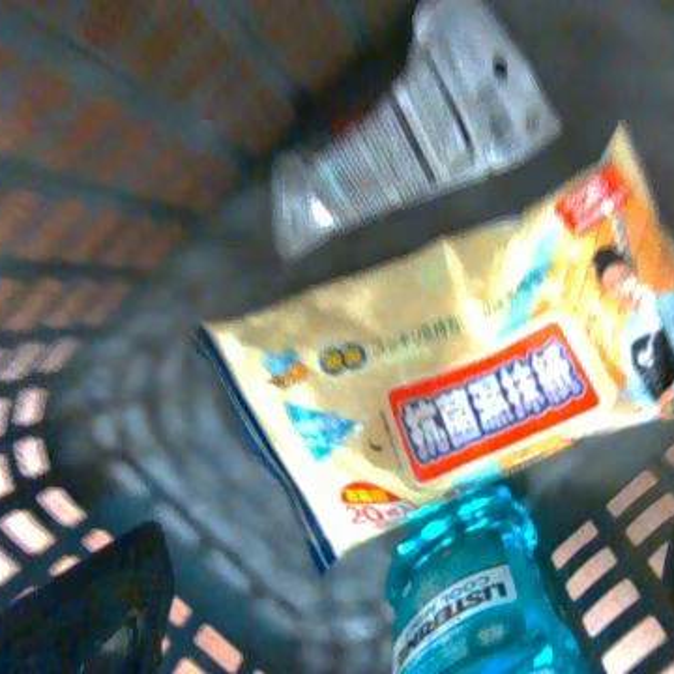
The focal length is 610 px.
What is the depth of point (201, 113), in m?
0.207
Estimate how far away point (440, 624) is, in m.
0.241
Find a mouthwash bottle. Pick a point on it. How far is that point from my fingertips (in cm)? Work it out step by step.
Where the fingertips would meet: pixel (416, 553), depth ≈ 9.5 cm
Mouthwash bottle: pixel (478, 624), depth ≈ 23.4 cm
Forward = object depth - fingertip depth = 23.4 - 9.5 = 13.9 cm
Right of the fingertips ≈ 2.2 cm
Down from the fingertips ≈ 7.7 cm
Distance = √(forward² + right² + down²) = √(13.9² + 2.2² + 7.7²) = 16.0 cm
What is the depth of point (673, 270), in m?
0.275
